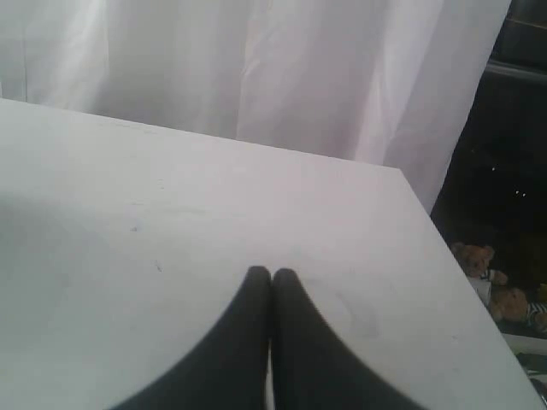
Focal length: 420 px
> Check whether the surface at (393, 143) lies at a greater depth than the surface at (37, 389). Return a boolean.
True
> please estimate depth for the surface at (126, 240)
43.8 cm.
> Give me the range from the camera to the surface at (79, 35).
73.7 cm.
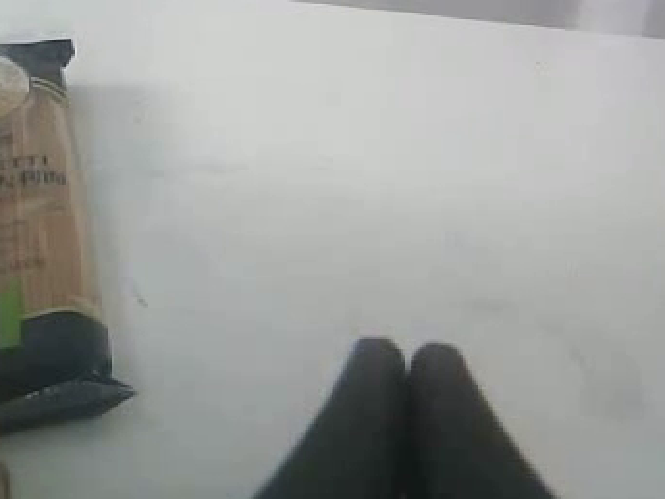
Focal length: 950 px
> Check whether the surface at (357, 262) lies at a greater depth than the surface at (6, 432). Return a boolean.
True
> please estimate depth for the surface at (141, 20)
66.6 cm.
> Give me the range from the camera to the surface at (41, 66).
53.4 cm.
